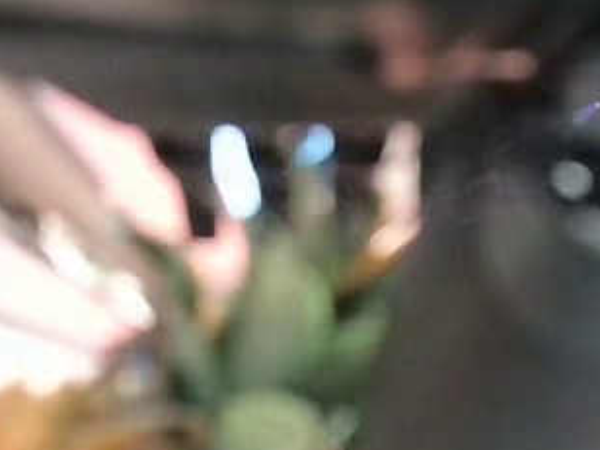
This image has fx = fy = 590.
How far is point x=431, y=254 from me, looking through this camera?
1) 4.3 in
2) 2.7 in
2)

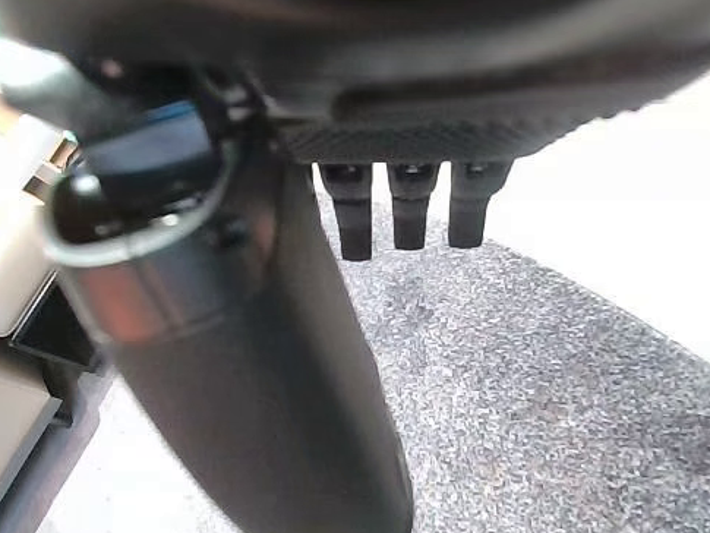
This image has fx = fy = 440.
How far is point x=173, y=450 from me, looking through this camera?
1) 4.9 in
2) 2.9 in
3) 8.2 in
2)

